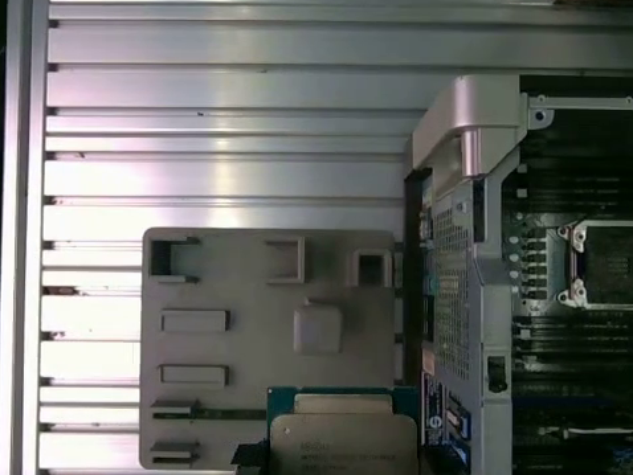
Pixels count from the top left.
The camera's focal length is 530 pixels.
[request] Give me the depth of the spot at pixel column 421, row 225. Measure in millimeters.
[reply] Around 430 mm
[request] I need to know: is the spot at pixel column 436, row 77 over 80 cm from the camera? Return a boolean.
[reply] False
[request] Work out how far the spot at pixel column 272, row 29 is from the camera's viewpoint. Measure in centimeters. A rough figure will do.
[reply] Around 47 cm
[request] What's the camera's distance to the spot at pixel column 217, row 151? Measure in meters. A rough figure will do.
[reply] Around 0.46 m
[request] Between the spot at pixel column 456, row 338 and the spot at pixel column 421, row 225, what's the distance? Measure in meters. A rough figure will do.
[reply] Around 0.12 m
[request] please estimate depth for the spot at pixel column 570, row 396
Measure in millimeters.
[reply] Around 430 mm
